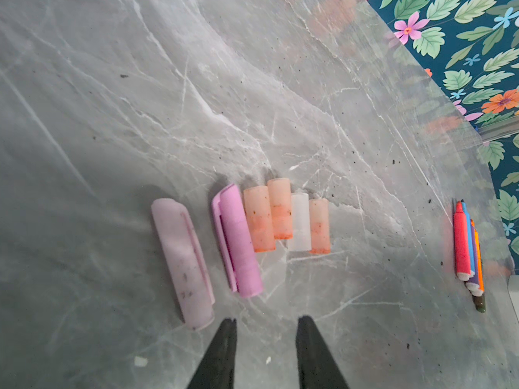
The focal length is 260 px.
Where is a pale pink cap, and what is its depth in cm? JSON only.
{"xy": [257, 204], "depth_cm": 15.1}
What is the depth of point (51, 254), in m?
0.098
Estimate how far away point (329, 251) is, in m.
0.180
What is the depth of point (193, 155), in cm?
14.5
